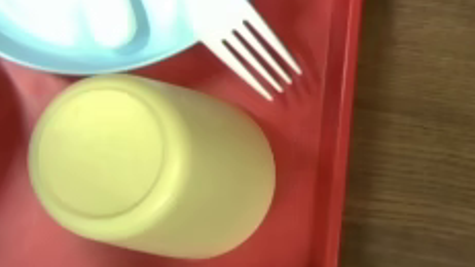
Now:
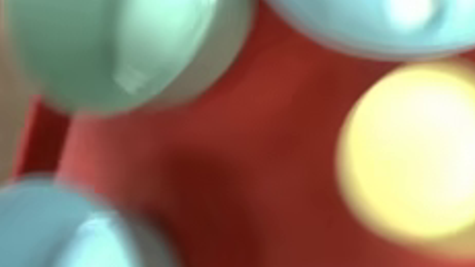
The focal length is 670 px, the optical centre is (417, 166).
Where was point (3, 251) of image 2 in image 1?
out of view
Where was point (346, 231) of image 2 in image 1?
[79, 254]
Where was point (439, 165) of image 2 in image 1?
[117, 165]
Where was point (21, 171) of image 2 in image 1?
out of view
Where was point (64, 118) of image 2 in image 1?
out of view
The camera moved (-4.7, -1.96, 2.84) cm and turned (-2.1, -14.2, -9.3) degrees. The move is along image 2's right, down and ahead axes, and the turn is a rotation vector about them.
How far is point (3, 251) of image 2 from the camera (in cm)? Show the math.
Same point in image 1: out of view, so can't triangulate
Depth by eye ≈ 31.4 cm
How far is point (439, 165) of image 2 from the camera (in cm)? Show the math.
Same point in image 1: (117, 165)
Lens distortion: small
Without the rotation = (117, 165) rotated by (2.1, 14.2, 9.3) degrees = (304, 109)
Disparity in x = 304 - 439 = -135 px
Pixels from centre = 304 - 417 = -113 px
Depth = (focal length × move right - pixels from centre × move ahead) / disparity = (670 × (-4.7) - (-113) × 2.84) / (-135) = (-3149 - (-320.92)) / (-135) = -2828.08 / (-135) = 20.9 cm
